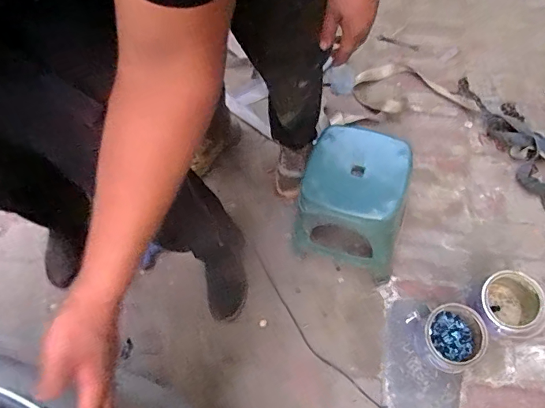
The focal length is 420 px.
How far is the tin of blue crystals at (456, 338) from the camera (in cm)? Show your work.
Edge pixels: (455, 303), (455, 374)
Actual size ~ 19.1 cm
Size in the image = 374 - 303 = 71 px
Depth = focal length * actual size / size in the image = 420 * 19.1 / 71 = 113.0 cm
